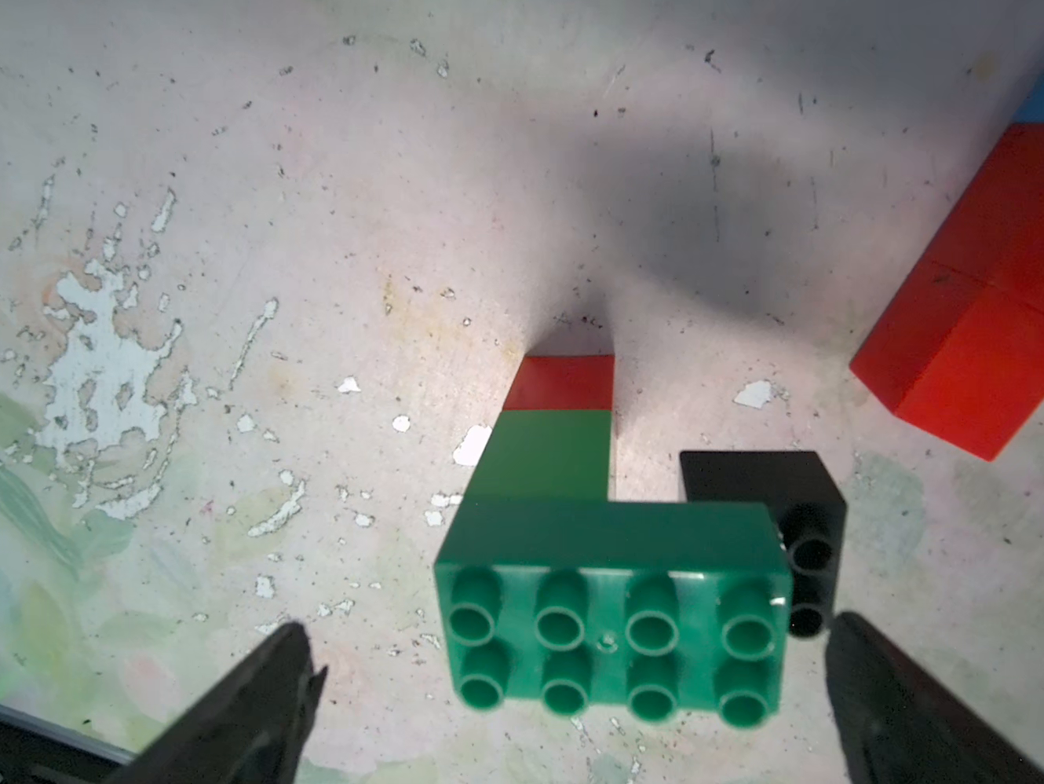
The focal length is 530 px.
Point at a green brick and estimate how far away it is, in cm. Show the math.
Location: (573, 587)
Opposite edges: (440, 607), (787, 616)
Size in pixels = √((787 − 440)² + (616 − 607)²) = 347 px
Real size ≈ 5.4 cm
Distance from the camera = focal length × real size ÷ size in pixels = 530 × 5.4 ÷ 347 = 8.2 cm
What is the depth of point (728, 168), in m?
0.163
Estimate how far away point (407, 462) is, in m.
0.210
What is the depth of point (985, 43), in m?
0.146
